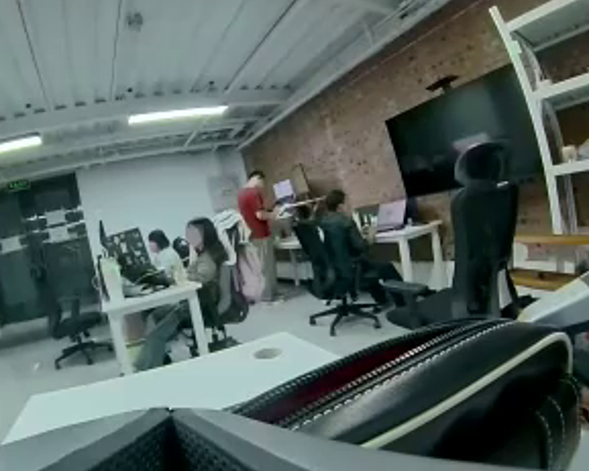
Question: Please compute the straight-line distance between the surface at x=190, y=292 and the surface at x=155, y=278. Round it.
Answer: 23 centimeters

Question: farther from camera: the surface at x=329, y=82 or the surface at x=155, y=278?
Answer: the surface at x=329, y=82

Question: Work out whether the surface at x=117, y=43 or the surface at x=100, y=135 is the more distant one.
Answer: the surface at x=100, y=135

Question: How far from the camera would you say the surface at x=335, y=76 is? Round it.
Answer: 358 centimeters

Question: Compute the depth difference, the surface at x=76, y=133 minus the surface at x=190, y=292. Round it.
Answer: 158 centimeters

